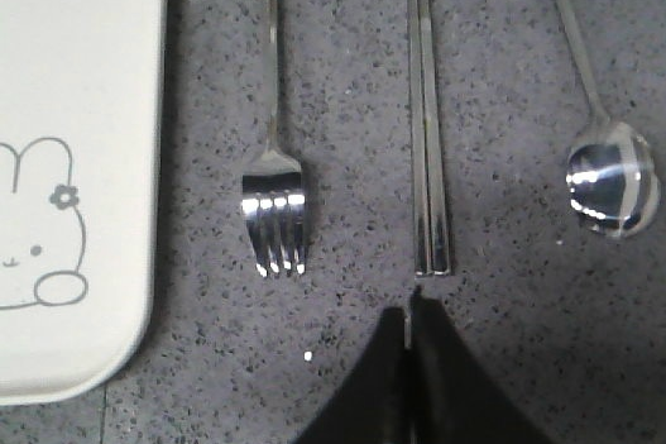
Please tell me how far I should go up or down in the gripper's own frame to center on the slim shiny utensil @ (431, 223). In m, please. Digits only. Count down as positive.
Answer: 0.033
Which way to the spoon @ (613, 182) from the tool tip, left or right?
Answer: right
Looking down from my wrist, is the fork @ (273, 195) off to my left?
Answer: Yes
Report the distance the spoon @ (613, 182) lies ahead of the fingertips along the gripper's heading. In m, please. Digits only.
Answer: 0.135
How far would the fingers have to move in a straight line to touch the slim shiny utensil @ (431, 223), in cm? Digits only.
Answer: 13.4
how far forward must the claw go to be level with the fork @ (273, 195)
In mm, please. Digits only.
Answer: 124
